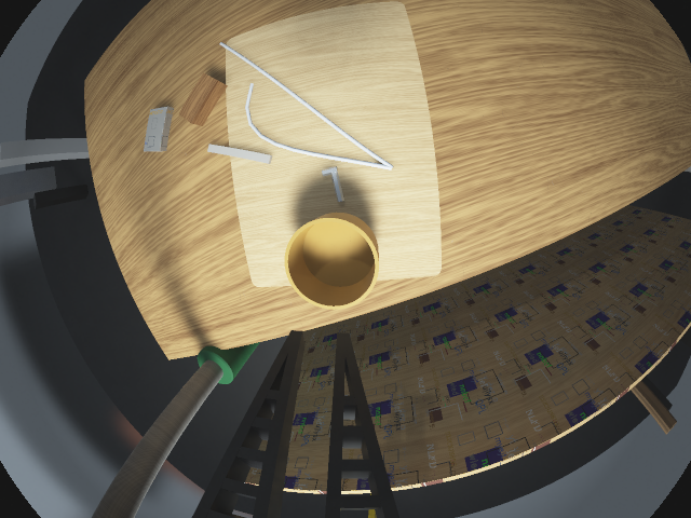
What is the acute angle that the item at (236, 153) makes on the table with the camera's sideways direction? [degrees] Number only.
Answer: 16
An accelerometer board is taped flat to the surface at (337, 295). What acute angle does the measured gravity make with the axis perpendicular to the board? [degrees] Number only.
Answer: 90
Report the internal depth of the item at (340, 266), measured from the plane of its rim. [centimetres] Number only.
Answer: 6.0
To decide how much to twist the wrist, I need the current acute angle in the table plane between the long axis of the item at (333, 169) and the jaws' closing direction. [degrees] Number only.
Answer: 76
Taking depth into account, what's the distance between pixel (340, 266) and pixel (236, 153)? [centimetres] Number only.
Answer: 22.1
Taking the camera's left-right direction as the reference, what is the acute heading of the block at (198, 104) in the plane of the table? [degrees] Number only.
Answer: 53
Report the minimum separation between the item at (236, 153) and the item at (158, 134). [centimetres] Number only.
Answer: 10.5
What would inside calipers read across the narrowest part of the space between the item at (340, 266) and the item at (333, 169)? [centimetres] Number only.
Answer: 1.3
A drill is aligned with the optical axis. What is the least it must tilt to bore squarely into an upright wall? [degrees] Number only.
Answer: 72
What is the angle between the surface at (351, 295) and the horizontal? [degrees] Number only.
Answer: 89
